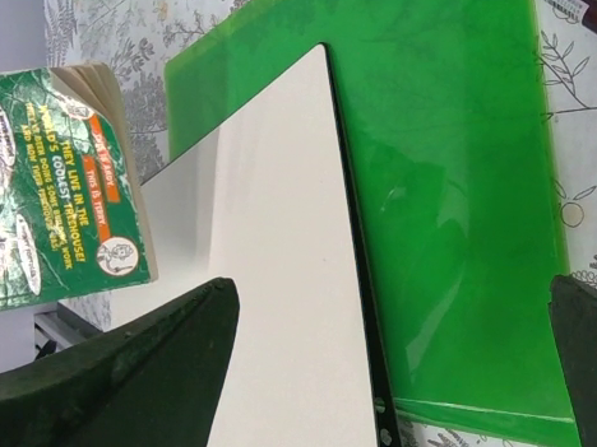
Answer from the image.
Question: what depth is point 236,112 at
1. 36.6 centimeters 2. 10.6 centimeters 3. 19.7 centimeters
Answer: 1

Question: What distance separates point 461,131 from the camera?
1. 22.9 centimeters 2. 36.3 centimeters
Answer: 1

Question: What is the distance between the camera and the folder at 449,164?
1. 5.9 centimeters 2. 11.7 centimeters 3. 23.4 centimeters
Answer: 3

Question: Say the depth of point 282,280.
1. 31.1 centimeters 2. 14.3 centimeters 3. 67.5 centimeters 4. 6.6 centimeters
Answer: 1

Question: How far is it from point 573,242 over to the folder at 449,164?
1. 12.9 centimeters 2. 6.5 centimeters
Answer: 2

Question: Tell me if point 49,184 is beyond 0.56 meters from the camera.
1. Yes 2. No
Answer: 2

